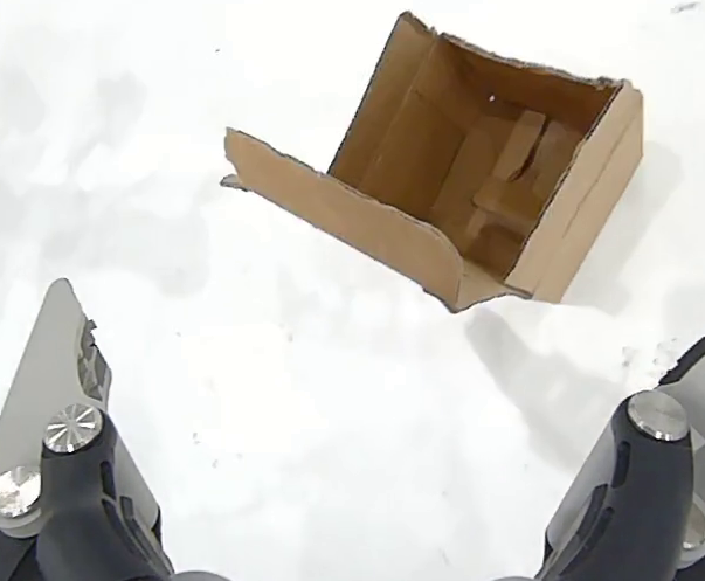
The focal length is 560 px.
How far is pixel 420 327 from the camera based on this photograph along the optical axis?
0.297 metres

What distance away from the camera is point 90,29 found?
439 millimetres

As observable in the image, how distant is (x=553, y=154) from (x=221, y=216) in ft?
0.690

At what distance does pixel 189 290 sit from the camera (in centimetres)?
37.0

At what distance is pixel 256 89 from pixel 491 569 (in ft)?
1.006

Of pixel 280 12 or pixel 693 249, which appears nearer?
pixel 693 249

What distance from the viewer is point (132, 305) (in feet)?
1.286

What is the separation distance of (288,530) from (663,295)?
0.233 metres

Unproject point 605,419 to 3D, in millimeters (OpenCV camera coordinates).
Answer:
(113, 59, 252)

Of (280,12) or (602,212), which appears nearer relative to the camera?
(602,212)

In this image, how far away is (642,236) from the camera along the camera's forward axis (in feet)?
0.817

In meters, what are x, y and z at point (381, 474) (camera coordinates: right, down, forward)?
(0.013, 0.096, 0.301)

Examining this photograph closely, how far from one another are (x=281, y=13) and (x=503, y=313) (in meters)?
0.240

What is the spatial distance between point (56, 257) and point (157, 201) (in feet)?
0.338

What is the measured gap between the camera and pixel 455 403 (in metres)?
0.285

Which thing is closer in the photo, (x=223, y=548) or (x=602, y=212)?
(x=602, y=212)

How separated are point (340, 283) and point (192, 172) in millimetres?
138

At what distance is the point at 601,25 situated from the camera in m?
0.262

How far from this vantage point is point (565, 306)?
0.863ft

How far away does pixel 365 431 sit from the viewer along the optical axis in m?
0.307

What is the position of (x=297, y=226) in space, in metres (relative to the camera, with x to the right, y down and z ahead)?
(-0.036, -0.038, 0.337)
